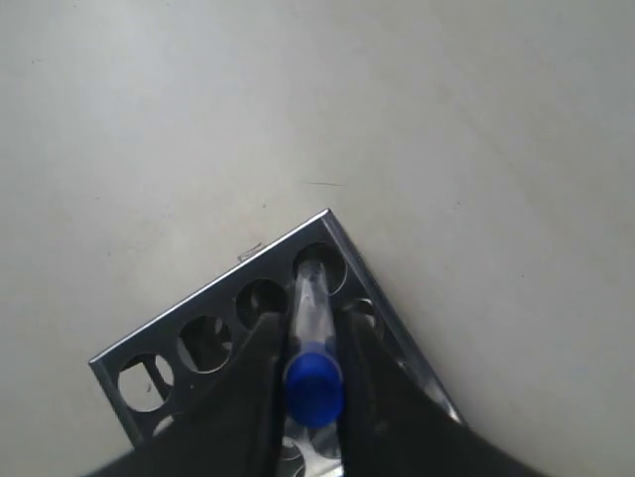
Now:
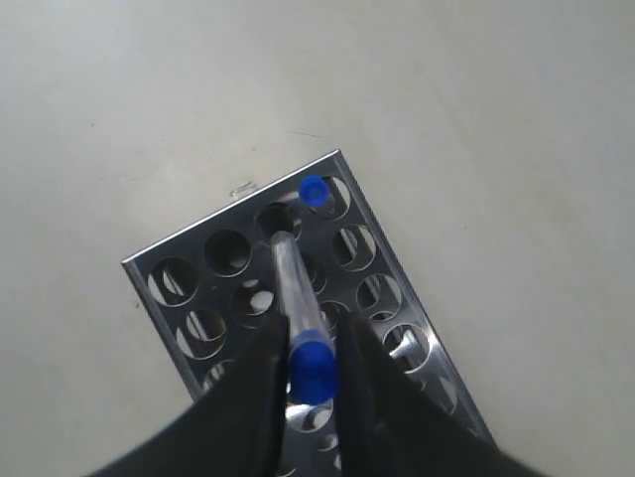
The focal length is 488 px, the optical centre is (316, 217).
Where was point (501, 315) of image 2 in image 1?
[581, 382]
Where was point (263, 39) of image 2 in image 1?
[266, 85]
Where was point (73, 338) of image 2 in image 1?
[87, 426]
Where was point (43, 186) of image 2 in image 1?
[52, 266]
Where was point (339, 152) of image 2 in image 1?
[329, 212]
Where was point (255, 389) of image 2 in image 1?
on the gripper
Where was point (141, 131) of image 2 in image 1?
[145, 199]
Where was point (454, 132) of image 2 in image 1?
[497, 162]
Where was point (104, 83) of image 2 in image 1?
[107, 154]
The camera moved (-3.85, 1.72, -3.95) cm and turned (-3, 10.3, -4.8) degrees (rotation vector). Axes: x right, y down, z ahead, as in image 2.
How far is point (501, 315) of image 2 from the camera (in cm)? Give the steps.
Same point in image 1: (581, 382)
Lens distortion: small
Corrected for the turn = (581, 382) rotated by (3, -10.3, 4.8) degrees = (461, 359)
Shift in y = 359 − 315 = 44 px
Pixels from centre = 359 − 217 = 142 px
Depth = (focal length × move down − pixels from centre × move ahead) ÷ shift = (488 × 1.72 − 142 × (-3.95)) ÷ 44 = (839.36 − (-560.9)) ÷ 44 = 1400.26 ÷ 44 = 31.8 cm
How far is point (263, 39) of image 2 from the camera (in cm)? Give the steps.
Same point in image 1: (266, 85)
Lens distortion: small
Corrected for the turn = (266, 85) rotated by (3, -10.3, 4.8) degrees = (186, 44)
Shift in x = 186 − 263 = -77 px
Pixels from centre = 186 − 316 = -130 px
Depth = (focal length × move right − pixels from centre × move ahead) ÷ shift = (488 × (-3.85) − (-130) × (-3.95)) ÷ (-77) = (-1878.8 − 513.5) ÷ (-77) = -2392.3 ÷ (-77) = 31.1 cm
